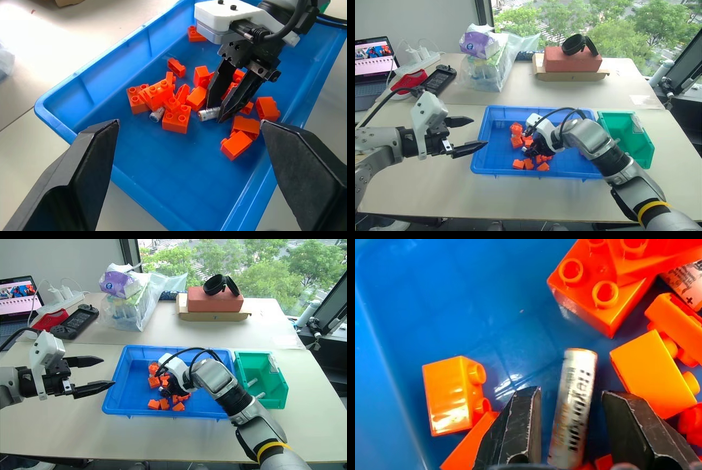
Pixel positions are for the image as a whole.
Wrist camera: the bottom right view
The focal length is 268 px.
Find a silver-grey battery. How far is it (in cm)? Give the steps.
Position in the image: (573, 408)
Endpoints: (563, 469), (582, 348)
Size in the image = √((582 − 563)² + (469 − 348)²) = 122 px
Real size ≈ 4.6 cm
Distance from the camera = focal length × real size ÷ size in the image = 268 × 4.6 ÷ 122 = 10.1 cm
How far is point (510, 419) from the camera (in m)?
0.089
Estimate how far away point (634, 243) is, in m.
0.083
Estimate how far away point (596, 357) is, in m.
0.104
